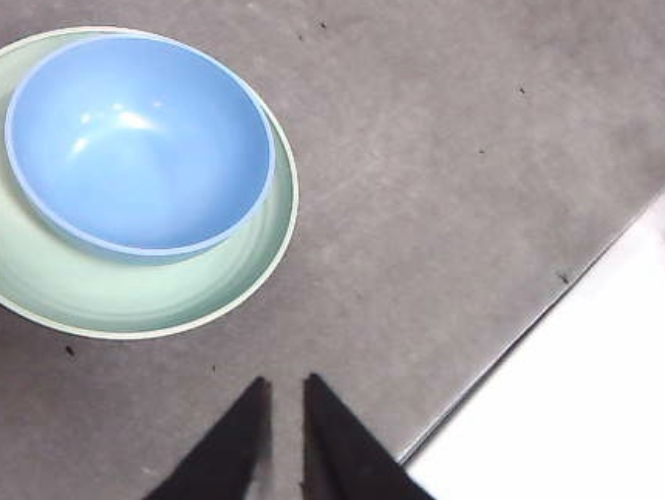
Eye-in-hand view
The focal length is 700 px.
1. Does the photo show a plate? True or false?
True
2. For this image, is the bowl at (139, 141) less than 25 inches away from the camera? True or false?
True
